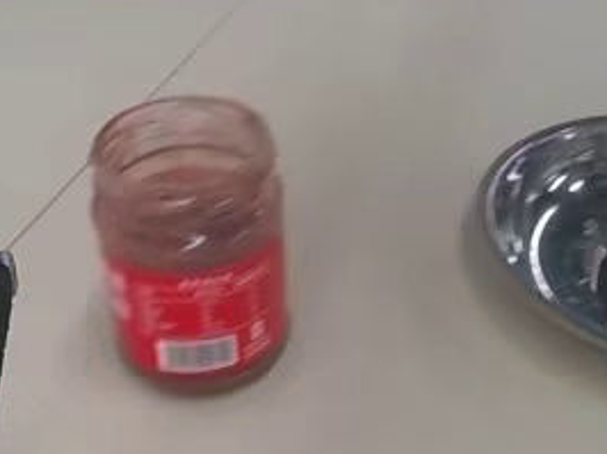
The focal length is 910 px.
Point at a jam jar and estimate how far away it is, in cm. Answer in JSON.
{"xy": [204, 274], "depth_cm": 25.4}
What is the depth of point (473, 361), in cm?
28.6
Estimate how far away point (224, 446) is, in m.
0.267
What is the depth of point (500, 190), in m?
0.321
